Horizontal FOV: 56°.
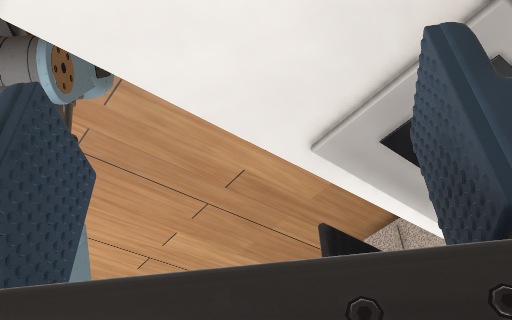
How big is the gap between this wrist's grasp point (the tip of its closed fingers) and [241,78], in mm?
464

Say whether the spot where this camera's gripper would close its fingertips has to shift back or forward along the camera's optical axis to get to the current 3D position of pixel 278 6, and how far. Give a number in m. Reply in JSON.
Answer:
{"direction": "forward", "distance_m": 0.385}

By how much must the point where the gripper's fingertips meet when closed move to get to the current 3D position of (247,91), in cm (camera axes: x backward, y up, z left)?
(-47.1, 7.2, 0.6)

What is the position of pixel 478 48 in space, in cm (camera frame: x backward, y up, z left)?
(-10.3, 2.4, -4.8)

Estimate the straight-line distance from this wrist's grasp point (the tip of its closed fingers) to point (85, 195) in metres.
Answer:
0.051

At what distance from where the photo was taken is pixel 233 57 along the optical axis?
563 millimetres

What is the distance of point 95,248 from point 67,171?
7.341ft

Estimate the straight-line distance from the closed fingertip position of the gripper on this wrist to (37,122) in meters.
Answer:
0.050

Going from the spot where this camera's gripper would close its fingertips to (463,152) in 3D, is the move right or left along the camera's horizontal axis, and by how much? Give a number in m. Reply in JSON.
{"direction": "right", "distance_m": 0.046}

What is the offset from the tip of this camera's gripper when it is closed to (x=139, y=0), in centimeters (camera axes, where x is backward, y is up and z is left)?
(-37.5, 15.5, 11.8)

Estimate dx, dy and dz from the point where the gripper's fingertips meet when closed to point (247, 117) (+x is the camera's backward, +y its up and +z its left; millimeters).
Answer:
(-504, 43, 6)

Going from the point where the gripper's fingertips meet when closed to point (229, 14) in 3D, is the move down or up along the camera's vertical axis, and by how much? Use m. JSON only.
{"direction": "up", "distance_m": 0.145}

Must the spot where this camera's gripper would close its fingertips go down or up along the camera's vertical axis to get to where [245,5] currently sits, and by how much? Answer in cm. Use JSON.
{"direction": "up", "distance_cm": 15.2}

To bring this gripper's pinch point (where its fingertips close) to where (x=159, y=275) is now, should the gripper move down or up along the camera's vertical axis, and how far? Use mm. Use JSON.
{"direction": "down", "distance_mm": 30}

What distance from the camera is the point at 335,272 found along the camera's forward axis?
6.6 centimetres

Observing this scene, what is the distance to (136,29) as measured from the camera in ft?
1.744

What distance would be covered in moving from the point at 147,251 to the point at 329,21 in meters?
1.908

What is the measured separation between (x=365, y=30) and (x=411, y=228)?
1547 mm

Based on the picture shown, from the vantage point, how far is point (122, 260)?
2.303 metres

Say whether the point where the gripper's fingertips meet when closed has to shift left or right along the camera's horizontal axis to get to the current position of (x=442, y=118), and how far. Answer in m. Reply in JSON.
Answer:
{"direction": "right", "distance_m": 0.046}
